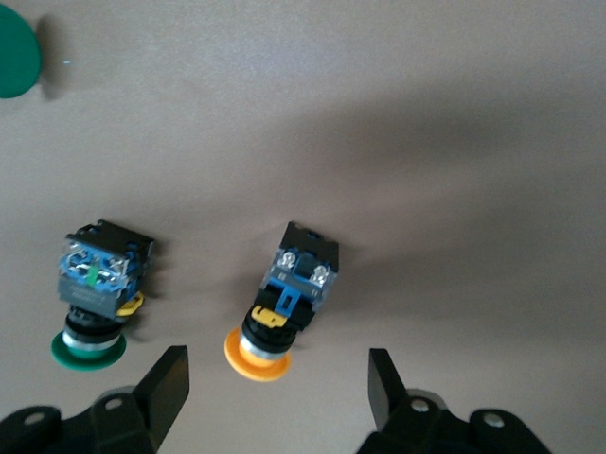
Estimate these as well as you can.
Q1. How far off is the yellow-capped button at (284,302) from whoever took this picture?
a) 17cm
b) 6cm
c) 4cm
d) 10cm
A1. a)

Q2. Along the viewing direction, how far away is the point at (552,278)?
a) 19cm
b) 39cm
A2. a)

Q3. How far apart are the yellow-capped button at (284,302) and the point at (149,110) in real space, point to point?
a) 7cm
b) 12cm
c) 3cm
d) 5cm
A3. b)

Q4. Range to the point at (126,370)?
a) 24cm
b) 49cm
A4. a)

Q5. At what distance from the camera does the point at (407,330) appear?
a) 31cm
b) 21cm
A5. b)

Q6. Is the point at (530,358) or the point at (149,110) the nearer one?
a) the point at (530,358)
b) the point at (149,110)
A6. b)

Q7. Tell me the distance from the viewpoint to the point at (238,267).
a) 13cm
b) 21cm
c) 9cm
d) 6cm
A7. b)

